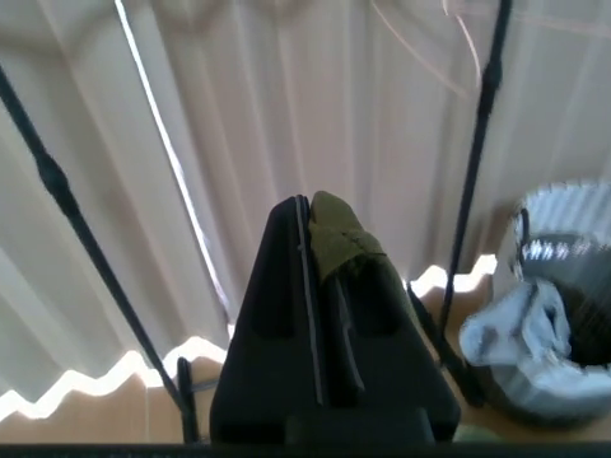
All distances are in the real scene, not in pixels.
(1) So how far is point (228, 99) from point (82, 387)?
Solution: roughly 40.3 inches
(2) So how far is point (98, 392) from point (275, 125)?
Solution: roughly 39.3 inches
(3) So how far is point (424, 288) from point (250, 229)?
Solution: roughly 26.1 inches
